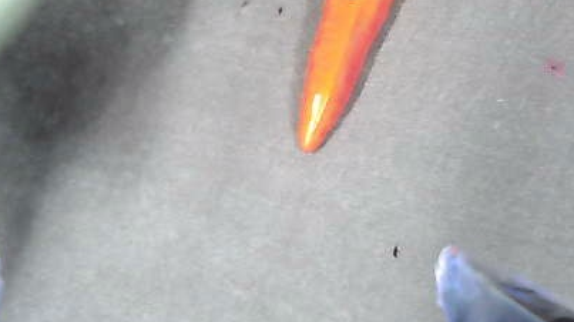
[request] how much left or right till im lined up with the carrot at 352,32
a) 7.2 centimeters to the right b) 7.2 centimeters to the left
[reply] a
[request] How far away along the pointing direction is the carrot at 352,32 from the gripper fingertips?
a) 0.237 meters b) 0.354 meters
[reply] a
